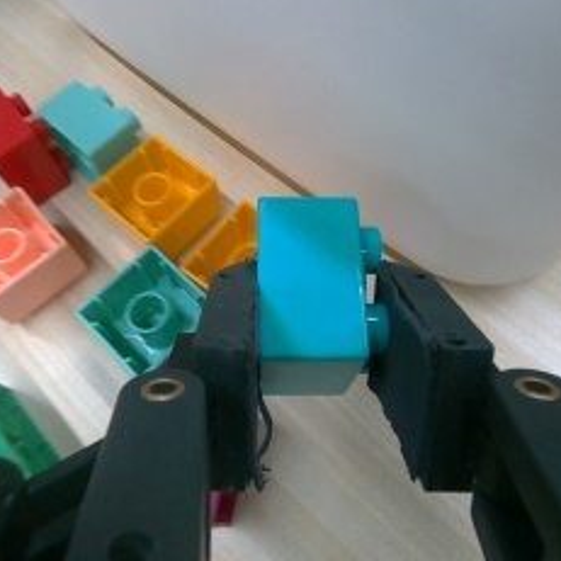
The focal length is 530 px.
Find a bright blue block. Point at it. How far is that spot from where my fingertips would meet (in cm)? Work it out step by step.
Where the fingertips would meet: at (312, 300), depth ≈ 11.2 cm
Bright blue block: at (312, 292), depth ≈ 9.5 cm
Forward = object depth − fingertip depth = 9.5 − 11.2 = -1.7 cm
Right of the fingertips ≈ -0.1 cm
Down from the fingertips ≈ -0.2 cm
Distance = √(forward² + right² + down²) = √((-1.7)² + (-0.1)² + (-0.2)²) = 1.7 cm
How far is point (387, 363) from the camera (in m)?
0.095
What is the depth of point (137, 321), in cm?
16.1
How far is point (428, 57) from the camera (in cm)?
10.2
